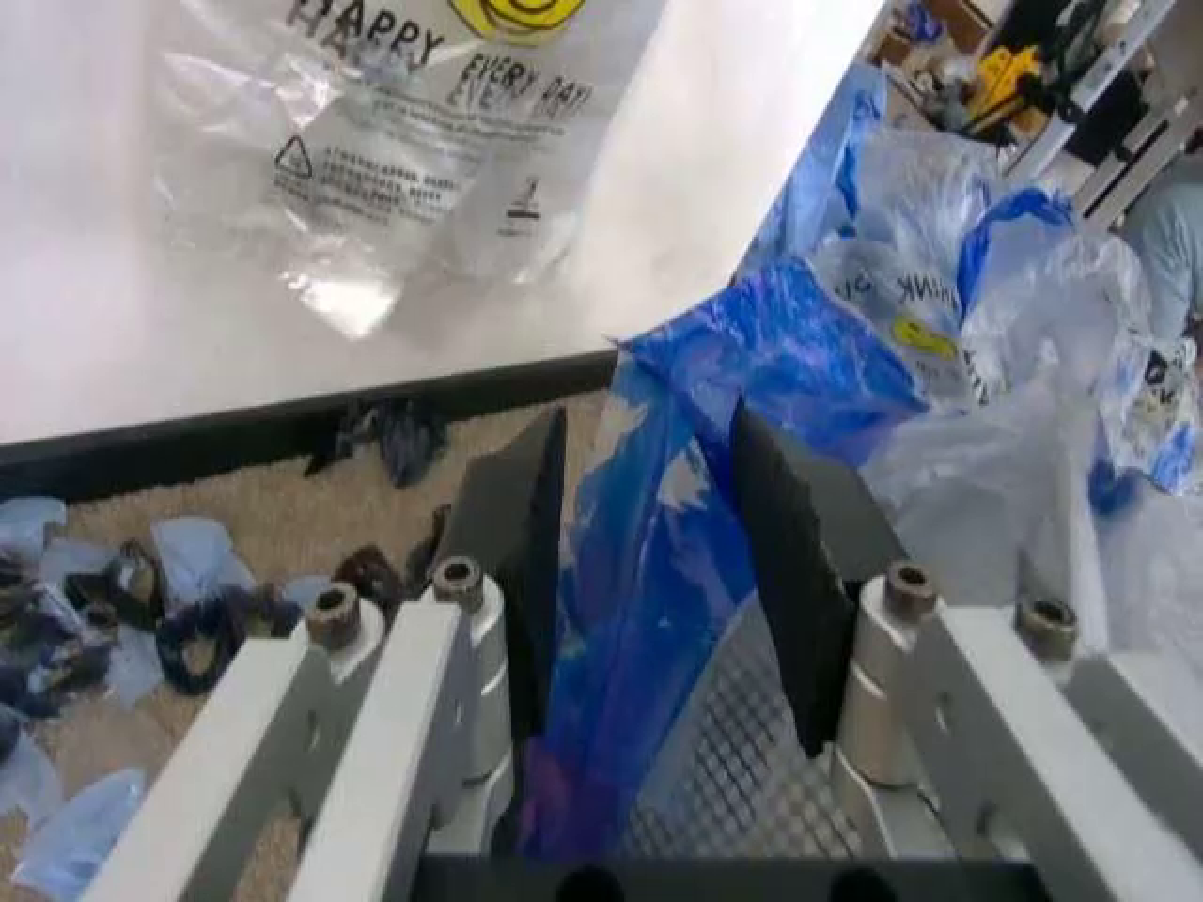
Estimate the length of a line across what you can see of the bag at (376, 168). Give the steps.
Real size ~ 29.5 cm
Endpoints: (156, 168), (591, 168)
Size in pixels = 591 - 156 = 435 px
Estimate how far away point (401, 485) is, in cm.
58.0
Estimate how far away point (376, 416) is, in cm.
56.0
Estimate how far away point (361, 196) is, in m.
0.345
